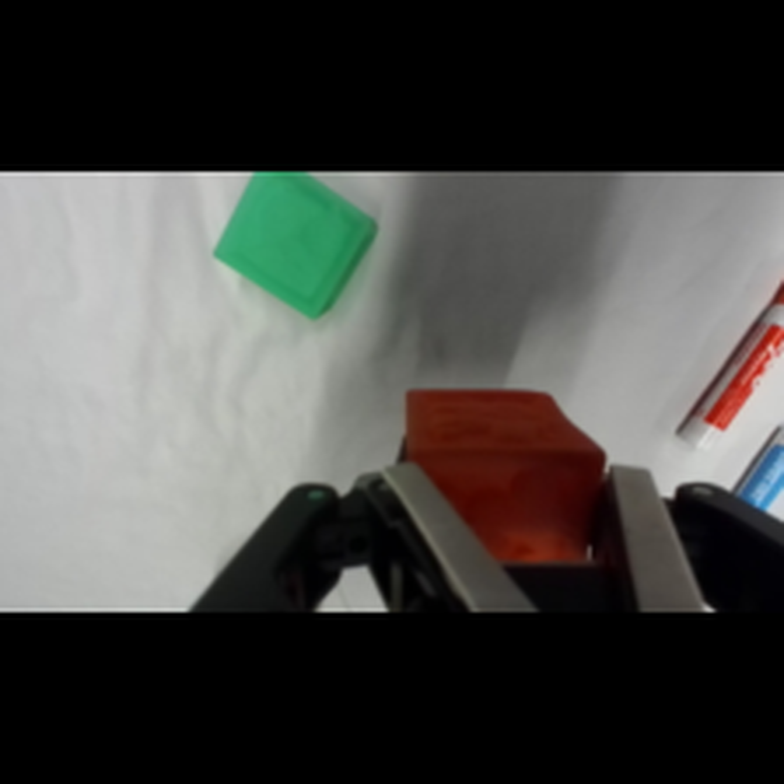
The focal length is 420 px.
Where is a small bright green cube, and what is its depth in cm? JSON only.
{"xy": [295, 239], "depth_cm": 19.9}
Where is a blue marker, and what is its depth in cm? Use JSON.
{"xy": [761, 488], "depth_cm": 27.8}
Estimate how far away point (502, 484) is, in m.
0.120
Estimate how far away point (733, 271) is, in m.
0.252
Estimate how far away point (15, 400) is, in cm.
27.4
